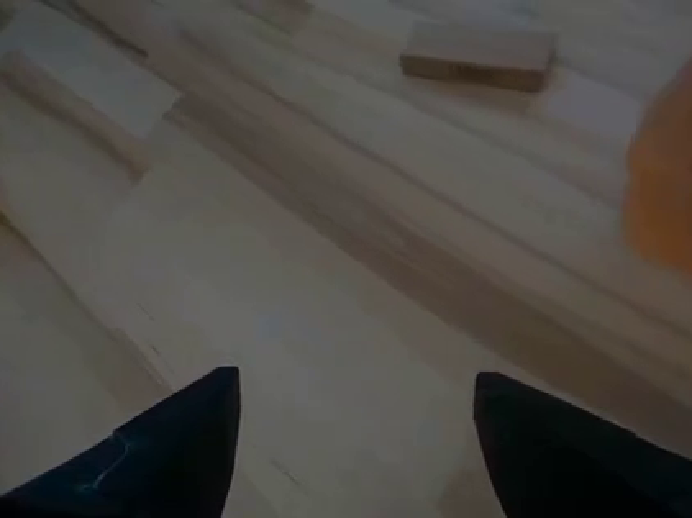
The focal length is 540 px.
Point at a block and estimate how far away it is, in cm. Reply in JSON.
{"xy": [484, 54], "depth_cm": 27.6}
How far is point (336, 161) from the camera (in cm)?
28.8
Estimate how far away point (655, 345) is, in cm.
21.2
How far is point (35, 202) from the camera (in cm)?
34.3
